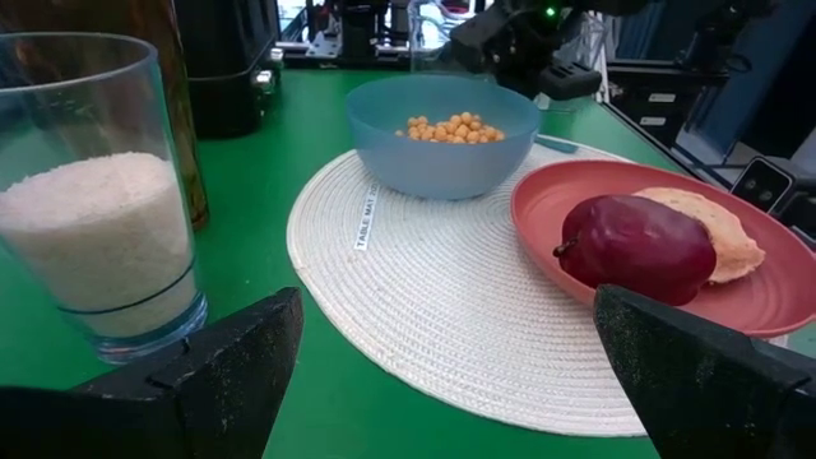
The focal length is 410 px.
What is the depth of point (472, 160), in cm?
30.0
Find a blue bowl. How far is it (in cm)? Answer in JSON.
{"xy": [437, 171], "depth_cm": 31.0}
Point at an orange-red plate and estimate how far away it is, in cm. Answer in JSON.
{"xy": [760, 305], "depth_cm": 25.6}
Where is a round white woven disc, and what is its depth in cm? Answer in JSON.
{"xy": [440, 300], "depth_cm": 26.7}
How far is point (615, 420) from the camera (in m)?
0.204
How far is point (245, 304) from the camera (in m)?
0.262
